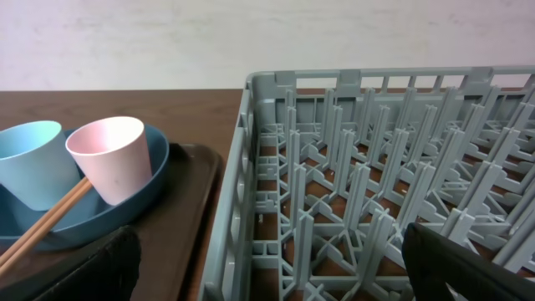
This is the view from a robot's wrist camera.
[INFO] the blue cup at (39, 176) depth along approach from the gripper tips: 17cm
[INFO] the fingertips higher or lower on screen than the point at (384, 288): higher
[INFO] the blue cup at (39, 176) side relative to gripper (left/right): left
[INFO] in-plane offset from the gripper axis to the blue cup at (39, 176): left 23cm, then down 7cm
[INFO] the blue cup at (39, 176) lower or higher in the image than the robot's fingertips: higher
